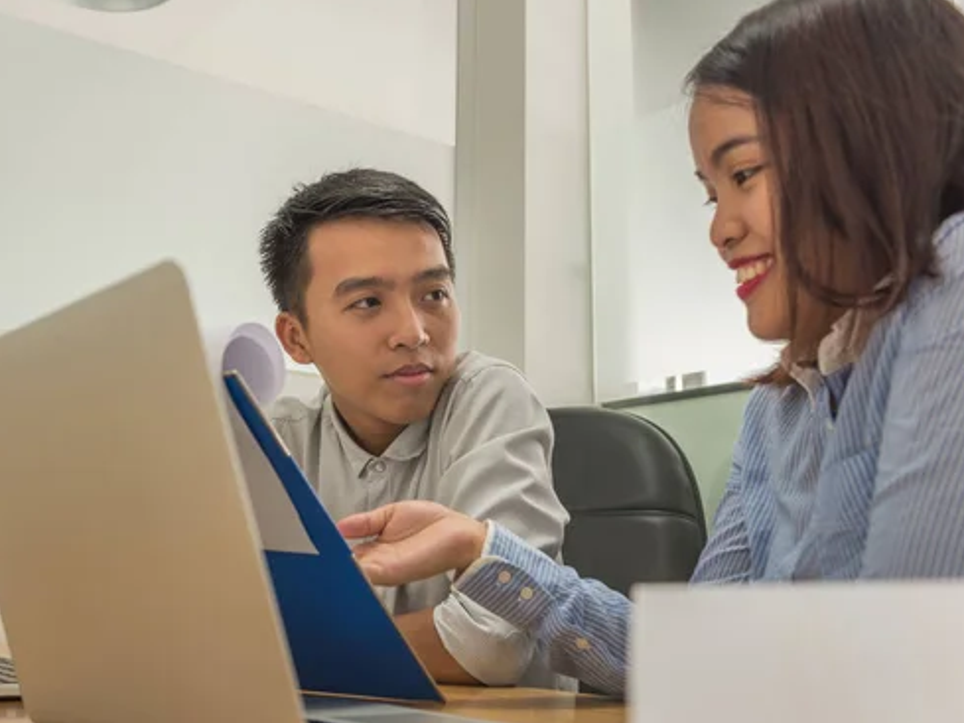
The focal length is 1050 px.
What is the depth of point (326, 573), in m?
0.613
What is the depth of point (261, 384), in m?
0.566
